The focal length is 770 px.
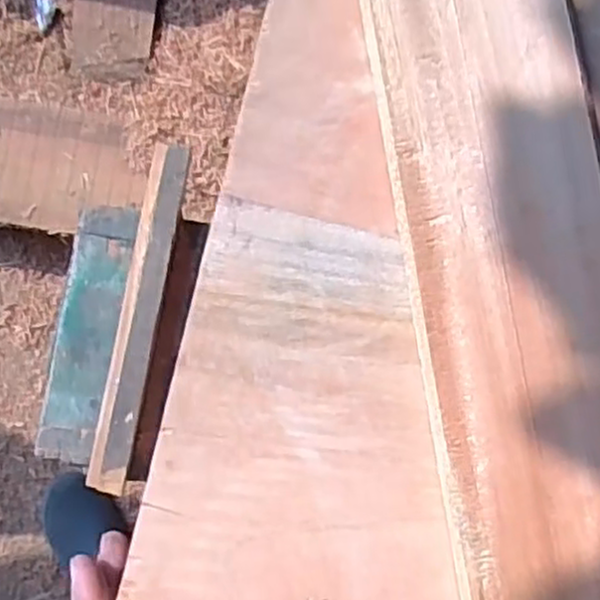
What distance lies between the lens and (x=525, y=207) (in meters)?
0.326

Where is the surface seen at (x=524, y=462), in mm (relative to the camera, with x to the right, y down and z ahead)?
(89, 65, 310)

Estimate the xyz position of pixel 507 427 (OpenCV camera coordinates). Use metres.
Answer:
(0.083, 0.051, 0.311)

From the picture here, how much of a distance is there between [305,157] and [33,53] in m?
1.059

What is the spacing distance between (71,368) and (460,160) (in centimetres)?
53.8

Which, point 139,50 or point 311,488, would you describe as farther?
point 139,50

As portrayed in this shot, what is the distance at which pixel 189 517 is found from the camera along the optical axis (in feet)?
1.014

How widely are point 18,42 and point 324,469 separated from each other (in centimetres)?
114.2

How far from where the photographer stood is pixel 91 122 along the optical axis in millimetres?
1096

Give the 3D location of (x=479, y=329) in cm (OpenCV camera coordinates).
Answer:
(7.2, 1.2, 31.5)

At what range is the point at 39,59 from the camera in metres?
1.238

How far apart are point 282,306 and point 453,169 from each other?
0.298ft

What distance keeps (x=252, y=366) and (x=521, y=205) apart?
13.0 cm

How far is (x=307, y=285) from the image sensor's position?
32.7 centimetres

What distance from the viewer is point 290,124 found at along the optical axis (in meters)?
0.335

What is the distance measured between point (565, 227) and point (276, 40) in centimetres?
14.8

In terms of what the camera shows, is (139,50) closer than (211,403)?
No

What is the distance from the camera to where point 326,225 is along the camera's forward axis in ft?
1.087

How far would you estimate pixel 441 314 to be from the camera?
0.314 metres

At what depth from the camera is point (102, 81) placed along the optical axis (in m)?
1.228

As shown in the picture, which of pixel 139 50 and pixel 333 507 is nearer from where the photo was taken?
pixel 333 507
